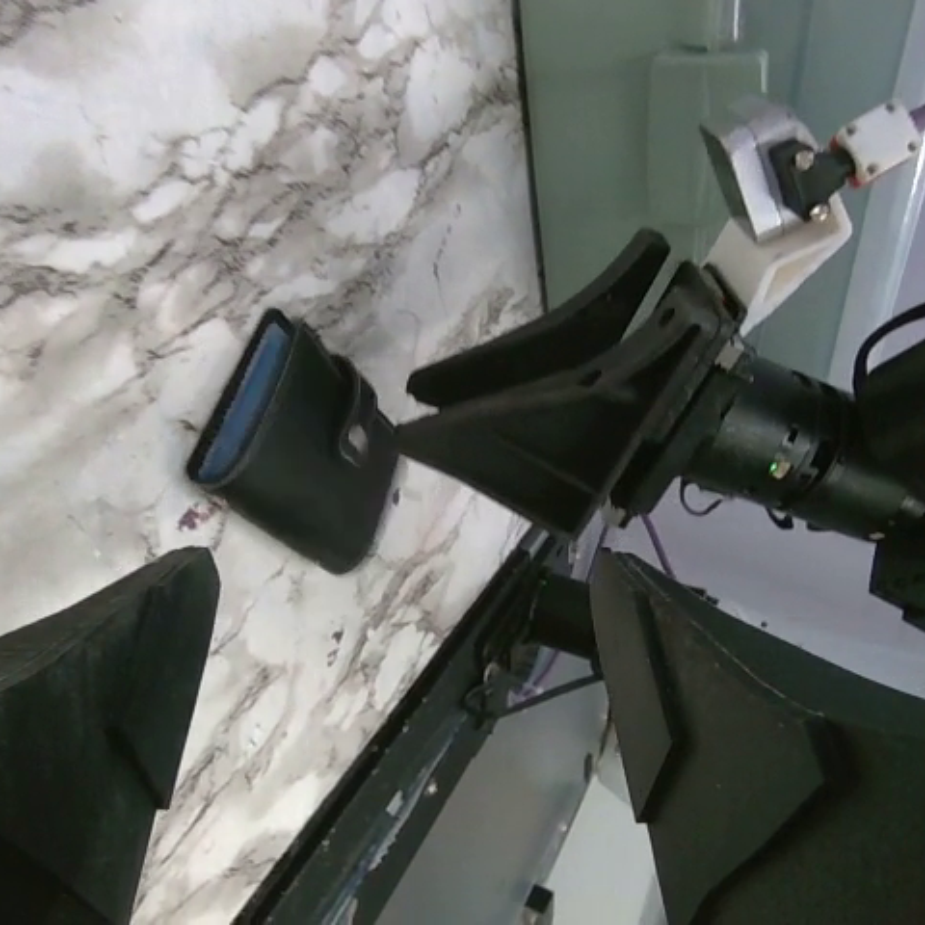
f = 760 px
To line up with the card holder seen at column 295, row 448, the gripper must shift left.
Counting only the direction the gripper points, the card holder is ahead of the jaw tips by 10.6 centimeters.
